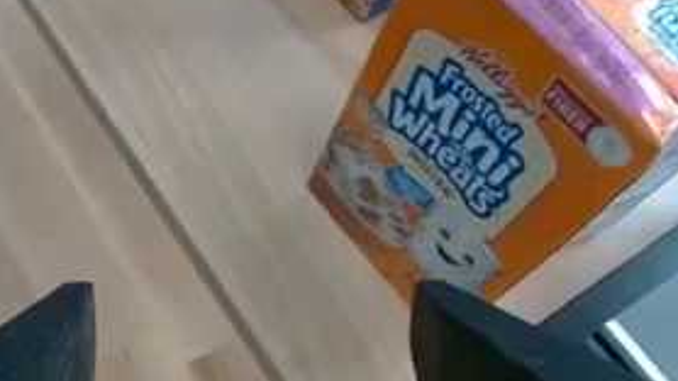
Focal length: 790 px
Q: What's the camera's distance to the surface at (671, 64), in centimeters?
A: It's 17.6 centimetres away.
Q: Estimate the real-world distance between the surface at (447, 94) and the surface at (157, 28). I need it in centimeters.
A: They're about 14.8 centimetres apart.
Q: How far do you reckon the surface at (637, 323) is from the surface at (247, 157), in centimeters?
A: Looks like 140.0 centimetres.
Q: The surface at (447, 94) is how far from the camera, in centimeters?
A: 20.2 centimetres.
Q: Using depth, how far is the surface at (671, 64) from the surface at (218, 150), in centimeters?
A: Roughly 15.6 centimetres.
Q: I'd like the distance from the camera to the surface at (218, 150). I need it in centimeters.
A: It's 28.5 centimetres away.
